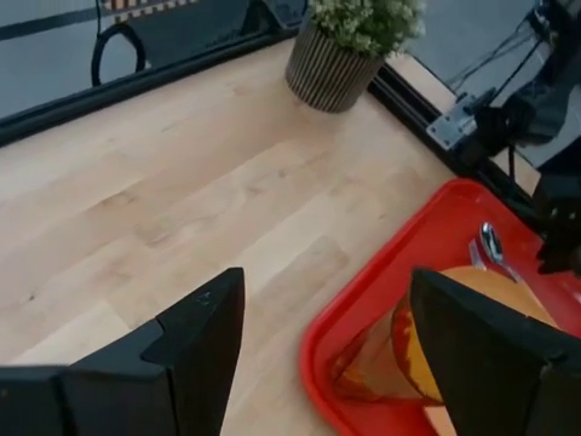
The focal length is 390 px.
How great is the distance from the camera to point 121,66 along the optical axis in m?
1.520

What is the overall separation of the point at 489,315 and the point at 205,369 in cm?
5.4

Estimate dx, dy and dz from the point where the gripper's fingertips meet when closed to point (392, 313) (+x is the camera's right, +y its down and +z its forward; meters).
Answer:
(0.067, 0.053, 0.189)

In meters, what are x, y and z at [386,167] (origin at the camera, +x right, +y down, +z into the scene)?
(0.147, -0.077, 0.600)

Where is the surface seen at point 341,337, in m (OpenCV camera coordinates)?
(0.058, 0.135, 0.441)

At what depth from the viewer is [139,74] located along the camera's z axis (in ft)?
1.669

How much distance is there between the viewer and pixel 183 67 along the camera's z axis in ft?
1.780

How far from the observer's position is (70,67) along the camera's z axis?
1528 mm

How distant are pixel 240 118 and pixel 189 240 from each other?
0.204 metres

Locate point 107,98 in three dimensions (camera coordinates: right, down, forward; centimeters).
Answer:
(-22.5, -14.6, 48.1)

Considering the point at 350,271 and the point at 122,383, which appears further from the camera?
the point at 350,271

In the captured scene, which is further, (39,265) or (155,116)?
(155,116)

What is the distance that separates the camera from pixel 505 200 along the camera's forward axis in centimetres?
62.8

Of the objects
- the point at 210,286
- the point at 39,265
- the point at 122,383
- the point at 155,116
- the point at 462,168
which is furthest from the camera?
the point at 462,168

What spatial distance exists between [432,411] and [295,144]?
1.225 ft

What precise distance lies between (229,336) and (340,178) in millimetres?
487

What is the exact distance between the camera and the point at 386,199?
1.863 feet

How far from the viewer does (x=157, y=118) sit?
0.508m

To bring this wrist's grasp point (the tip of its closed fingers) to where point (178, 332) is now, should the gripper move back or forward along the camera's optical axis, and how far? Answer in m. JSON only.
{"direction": "back", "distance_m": 0.041}

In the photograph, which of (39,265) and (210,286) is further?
(39,265)

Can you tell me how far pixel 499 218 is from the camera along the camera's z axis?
61.5cm

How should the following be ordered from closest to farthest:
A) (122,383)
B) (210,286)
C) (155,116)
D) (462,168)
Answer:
(122,383)
(210,286)
(155,116)
(462,168)

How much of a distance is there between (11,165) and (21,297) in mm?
150

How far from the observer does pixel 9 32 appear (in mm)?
1523

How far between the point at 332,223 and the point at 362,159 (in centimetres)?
13.3

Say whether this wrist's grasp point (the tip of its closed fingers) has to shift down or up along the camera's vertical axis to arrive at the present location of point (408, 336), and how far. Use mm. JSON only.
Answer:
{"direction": "down", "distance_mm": 68}

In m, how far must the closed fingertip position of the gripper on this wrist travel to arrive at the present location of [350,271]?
0.389
